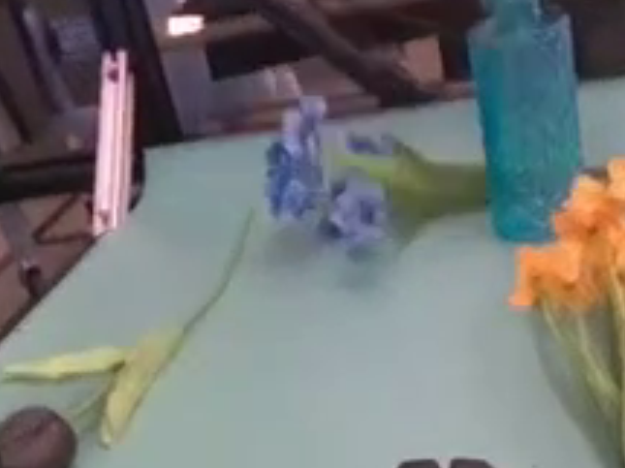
Question: Tell me the distance from the viewpoint to pixel x=4, y=396. Measure in inches.
Answer: 19.1 inches

Question: I'd like to know the distance between pixel x=597, y=335 and pixel x=405, y=385. Measure in inches.
Answer: 3.5 inches

Question: What distance is there between pixel x=579, y=338 and pixel x=167, y=204? Measure in inches.
Answer: 15.2 inches

Question: Report the point-to-point distance between pixel x=286, y=265 and pixel x=588, y=85. Measure in inches.
Answer: 11.9 inches

Question: Depth difference? pixel x=588, y=85 vs. pixel x=405, y=385. Measure in inches.
Answer: 11.9 inches

Question: Depth of pixel x=579, y=338 from the viewer? Measure in inches.
Answer: 16.2 inches

